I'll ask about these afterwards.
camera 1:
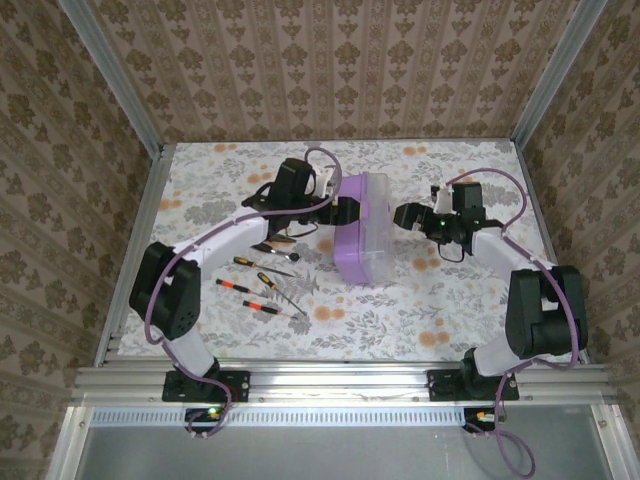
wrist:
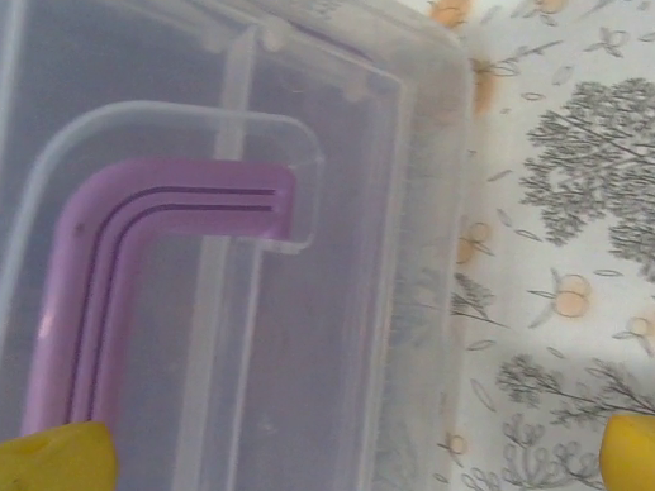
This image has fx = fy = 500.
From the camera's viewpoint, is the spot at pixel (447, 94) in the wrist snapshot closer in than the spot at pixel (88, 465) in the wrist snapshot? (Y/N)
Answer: N.
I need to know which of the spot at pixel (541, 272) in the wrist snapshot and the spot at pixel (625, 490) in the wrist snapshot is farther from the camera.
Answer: The spot at pixel (541, 272) in the wrist snapshot.
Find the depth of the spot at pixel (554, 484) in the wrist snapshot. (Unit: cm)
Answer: Roughly 16.2 centimetres.
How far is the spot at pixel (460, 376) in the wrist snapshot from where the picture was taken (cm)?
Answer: Roughly 19.1 centimetres.
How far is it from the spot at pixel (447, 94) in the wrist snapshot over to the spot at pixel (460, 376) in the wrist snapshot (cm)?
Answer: Roughly 11.7 centimetres.
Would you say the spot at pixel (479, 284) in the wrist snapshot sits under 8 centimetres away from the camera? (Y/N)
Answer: N.
